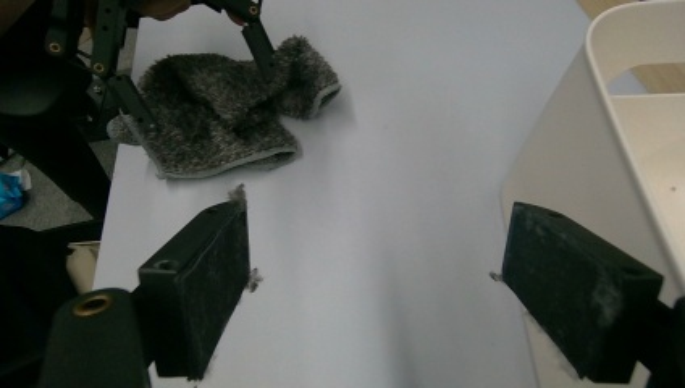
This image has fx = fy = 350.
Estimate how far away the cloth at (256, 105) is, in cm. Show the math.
Real size ≈ 18.8 cm
Edge pixels: (109, 129), (336, 93)
Size in the image = √((336 - 109)² + (129 - 93)²) = 230 px
Distance = focal length · real size / size in the image = 350 · 18.8 / 230 = 28.6 cm
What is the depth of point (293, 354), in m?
0.24
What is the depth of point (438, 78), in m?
0.35
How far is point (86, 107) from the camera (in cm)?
124.5
